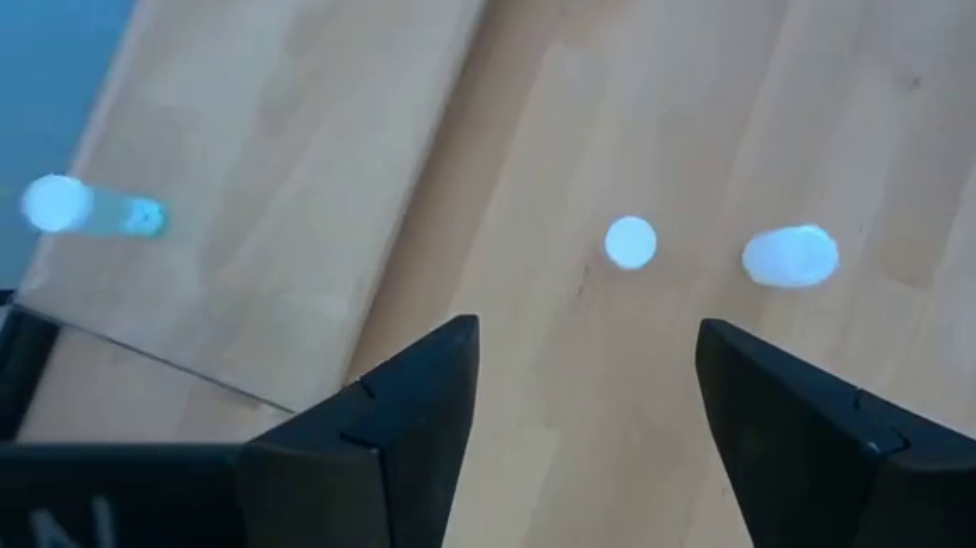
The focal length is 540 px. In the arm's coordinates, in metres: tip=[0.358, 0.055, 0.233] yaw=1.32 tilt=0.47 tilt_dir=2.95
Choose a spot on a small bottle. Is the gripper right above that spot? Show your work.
Small bottle: at (69, 206)
Going straight down, the gripper lands at: (570, 326)
Offset right in the picture ≈ -0.239 m
Offset up in the picture ≈ 0.058 m
Picture right, in the arm's axes = (cos(yaw), sin(yaw)) = (cos(1.32), sin(1.32)) = (0.248, 0.969)
Picture up, in the arm's axes = (-sin(yaw), cos(yaw)) = (-0.969, 0.248)
Move = offset right · picture right + offset up · picture up = -0.239 · (0.248, 0.969) + 0.058 · (-0.969, 0.248) = (-0.115, -0.217) m
Target = tip + move = (0.358, 0.055) + (-0.115, -0.217) = (0.243, -0.162) m
Length of the move = √((-0.115)² + (-0.217)²) = 0.246 m
Lined up (within 0.02 m)? 0.246 ≥ 0.02, so no
